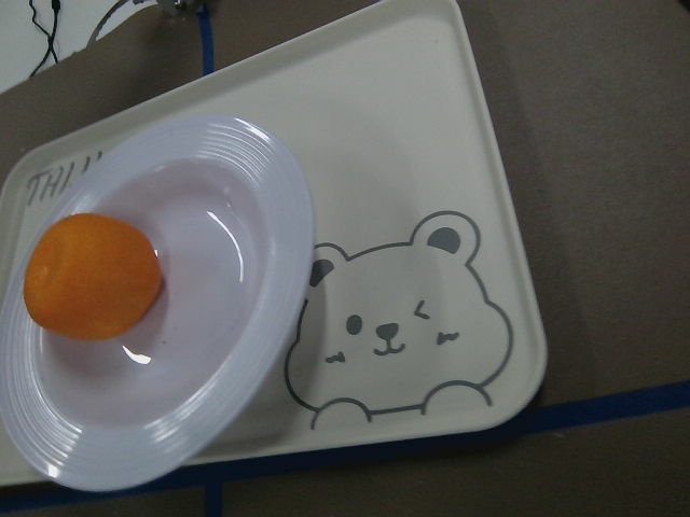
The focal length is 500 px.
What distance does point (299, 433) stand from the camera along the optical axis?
24.7cm

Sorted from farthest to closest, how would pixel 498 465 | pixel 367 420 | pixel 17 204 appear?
pixel 17 204 → pixel 367 420 → pixel 498 465

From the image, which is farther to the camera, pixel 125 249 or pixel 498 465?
pixel 125 249

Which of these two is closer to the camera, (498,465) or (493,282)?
(498,465)

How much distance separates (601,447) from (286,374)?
0.149 meters

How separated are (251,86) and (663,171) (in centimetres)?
26.2

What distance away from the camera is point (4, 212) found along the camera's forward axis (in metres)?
0.404

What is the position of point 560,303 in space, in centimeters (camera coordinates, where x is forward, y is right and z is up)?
(22.5, 9.7, -2.1)

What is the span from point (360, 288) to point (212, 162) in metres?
0.112

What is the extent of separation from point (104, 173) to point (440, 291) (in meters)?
0.226

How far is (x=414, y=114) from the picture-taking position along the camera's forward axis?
0.291 m

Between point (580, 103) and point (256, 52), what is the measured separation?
0.761 ft

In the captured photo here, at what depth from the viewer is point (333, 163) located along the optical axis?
0.988 feet

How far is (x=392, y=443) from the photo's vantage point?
0.230m

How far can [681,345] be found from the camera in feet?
0.661

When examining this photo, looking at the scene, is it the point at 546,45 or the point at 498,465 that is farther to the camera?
the point at 546,45

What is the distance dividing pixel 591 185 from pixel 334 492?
0.190 metres

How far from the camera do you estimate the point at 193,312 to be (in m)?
0.287

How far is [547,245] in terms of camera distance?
0.236 meters

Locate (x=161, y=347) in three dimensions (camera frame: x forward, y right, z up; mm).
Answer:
(286, -106, -52)

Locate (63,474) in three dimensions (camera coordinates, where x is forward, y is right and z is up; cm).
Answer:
(24.6, -14.0, -10.8)

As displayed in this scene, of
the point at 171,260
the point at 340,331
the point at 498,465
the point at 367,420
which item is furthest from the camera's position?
the point at 171,260

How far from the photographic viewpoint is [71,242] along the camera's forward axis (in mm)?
264
